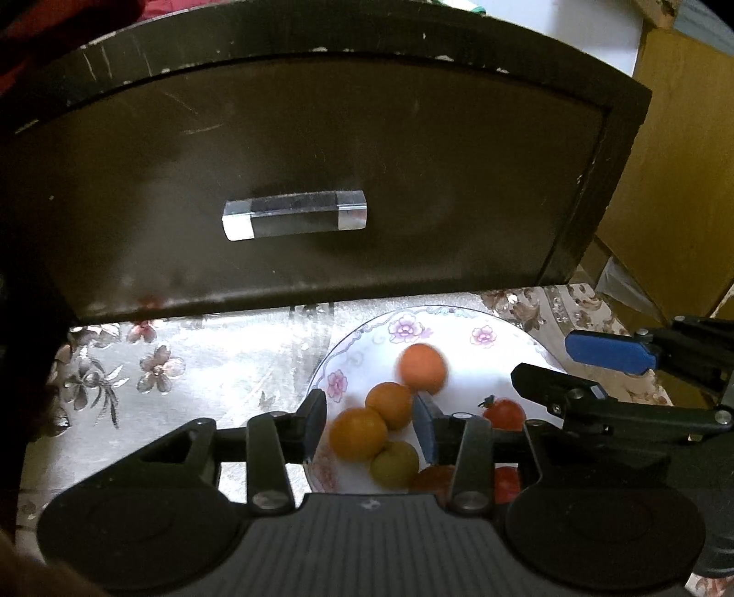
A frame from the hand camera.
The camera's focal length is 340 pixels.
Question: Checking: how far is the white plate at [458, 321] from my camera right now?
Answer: about 24.3 cm

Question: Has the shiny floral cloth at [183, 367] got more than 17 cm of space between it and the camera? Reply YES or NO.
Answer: YES

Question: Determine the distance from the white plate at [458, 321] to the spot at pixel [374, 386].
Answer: about 8.3 cm

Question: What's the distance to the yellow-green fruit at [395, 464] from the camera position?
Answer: about 17.4 cm

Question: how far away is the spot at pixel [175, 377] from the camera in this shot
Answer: about 22.5 cm

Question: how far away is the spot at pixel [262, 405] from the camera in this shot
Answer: about 22.0 cm

